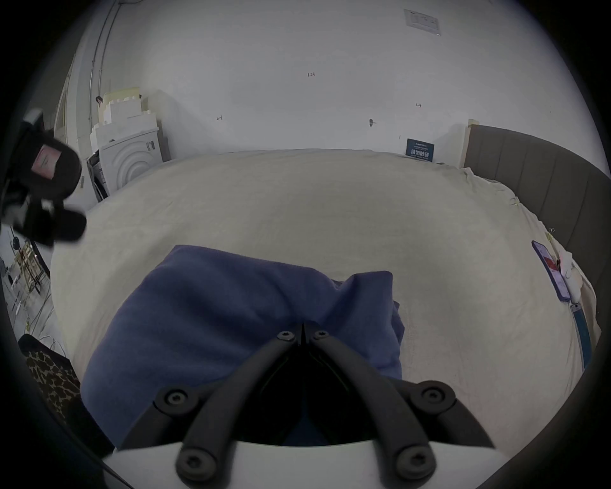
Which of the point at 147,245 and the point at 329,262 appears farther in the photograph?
the point at 147,245

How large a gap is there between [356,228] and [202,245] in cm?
20.8

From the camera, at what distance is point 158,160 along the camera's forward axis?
1.042 meters

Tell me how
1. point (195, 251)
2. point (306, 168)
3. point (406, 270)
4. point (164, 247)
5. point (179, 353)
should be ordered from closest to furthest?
point (179, 353) → point (195, 251) → point (406, 270) → point (164, 247) → point (306, 168)

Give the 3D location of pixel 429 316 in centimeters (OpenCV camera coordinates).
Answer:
(11.2, 6.5, 13.0)

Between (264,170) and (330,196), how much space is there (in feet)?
0.833

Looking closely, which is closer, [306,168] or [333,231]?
[333,231]

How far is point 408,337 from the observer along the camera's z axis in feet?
0.391

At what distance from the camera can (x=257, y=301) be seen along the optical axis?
122mm

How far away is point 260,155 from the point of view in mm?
741

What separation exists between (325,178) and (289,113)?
2.591 ft

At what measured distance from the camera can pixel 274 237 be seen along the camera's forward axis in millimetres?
226

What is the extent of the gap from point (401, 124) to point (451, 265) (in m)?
0.988

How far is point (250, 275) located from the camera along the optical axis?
127 mm

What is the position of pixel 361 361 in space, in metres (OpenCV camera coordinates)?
(0.023, 0.048, 0.063)

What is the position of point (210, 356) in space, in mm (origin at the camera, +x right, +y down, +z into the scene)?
(-66, 76, 98)

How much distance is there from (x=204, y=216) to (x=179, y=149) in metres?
1.459

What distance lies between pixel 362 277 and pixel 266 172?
0.420 meters

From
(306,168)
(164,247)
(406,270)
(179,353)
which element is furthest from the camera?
(306,168)

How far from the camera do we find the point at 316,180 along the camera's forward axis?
38.8 cm

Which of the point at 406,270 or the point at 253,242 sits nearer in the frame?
the point at 406,270

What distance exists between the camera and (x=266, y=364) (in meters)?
0.062

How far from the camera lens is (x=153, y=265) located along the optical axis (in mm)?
184
